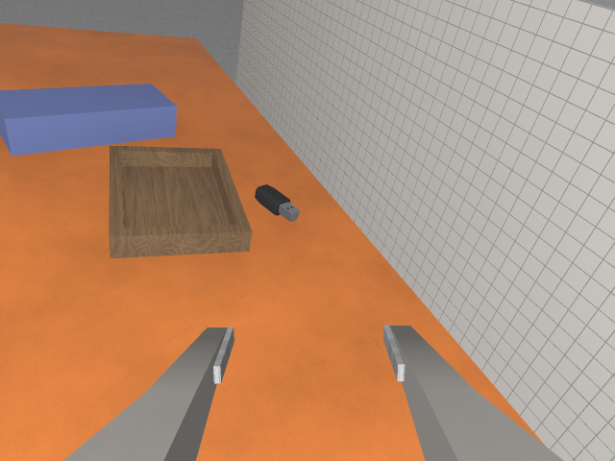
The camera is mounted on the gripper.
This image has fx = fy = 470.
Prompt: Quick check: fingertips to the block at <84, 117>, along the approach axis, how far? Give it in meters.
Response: 0.20m

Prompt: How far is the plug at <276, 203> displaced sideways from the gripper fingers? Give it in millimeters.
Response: 21mm left

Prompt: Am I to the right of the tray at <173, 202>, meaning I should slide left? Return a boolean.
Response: true

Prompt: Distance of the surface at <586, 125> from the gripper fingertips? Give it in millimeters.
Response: 192mm

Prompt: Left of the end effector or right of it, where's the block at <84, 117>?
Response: left

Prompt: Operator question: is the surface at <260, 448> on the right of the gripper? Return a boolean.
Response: false

